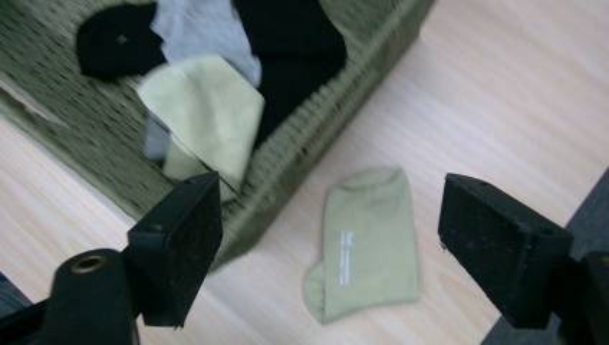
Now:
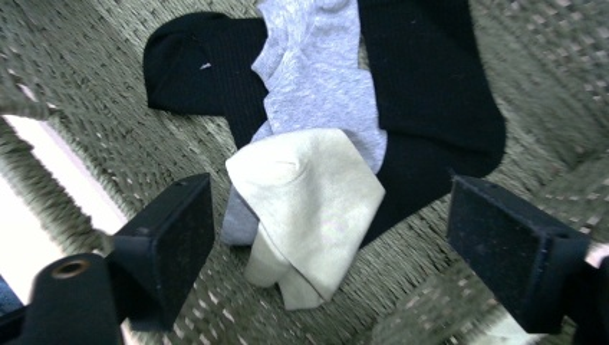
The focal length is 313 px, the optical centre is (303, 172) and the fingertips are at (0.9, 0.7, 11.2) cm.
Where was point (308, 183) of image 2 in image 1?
[199, 92]
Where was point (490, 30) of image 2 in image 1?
out of view
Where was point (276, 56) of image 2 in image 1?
[169, 20]
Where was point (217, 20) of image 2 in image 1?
[127, 8]
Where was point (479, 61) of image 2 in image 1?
out of view
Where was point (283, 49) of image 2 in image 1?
[173, 14]
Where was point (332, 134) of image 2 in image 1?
[213, 58]
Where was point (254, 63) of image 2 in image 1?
[154, 27]
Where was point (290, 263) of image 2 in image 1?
[197, 157]
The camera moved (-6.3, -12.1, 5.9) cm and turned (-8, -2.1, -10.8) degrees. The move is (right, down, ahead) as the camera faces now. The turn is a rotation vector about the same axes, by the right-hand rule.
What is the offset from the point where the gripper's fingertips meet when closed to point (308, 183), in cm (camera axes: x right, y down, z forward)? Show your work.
Match in image 1: (199, 92)
Lens distortion: small
Without the rotation = (199, 92) rotated by (8, 2.1, 10.8) degrees = (228, 27)
Parallax in y = 27 − 183 = -156 px
Pixels from centre = 27 − 172 = -145 px
Depth = (focal length × move down − pixels from centre × move ahead) ÷ parallax = (313 × (-12.1) − (-145) × 5.9) ÷ (-156) = (-3787.3 − (-855.5)) ÷ (-156) = -2931.8 ÷ (-156) = 18.8 cm
Right of the camera = (x − centre x) × depth ÷ focal length = (308 − 303) × 18.8 ÷ 313 = 0.3 cm
Down from the camera = (y − centre y) × depth ÷ focal length = (183 − 172) × 18.8 ÷ 313 = 0.7 cm
Offset = (right, down, depth) − fingertips = (0.3, 0.7, 18.8) − (0.9, 0.7, 11.2) = (-0.6, 0.0, 7.6) cm
Would the fingertips close on that exact spot? no
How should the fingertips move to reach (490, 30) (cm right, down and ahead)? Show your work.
Match in image 1: out of view, so can't triangulate
Estimated depth ≈ 21.1 cm
Right of the camera = (x − centre x) × depth ÷ focal length = (490 − 303) × 21.1 ÷ 313 = 12.6 cm
Down from the camera = (y − centre y) × depth ÷ focal length = (30 − 172) × 21.1 ÷ 313 = -9.6 cm
Offset = (right, down, depth) − fingertips = (12.6, -9.6, 21.1) − (0.9, 0.7, 11.2) = (11.7, -10.3, 9.9) cm
Would the fingertips close on that exact spot? no
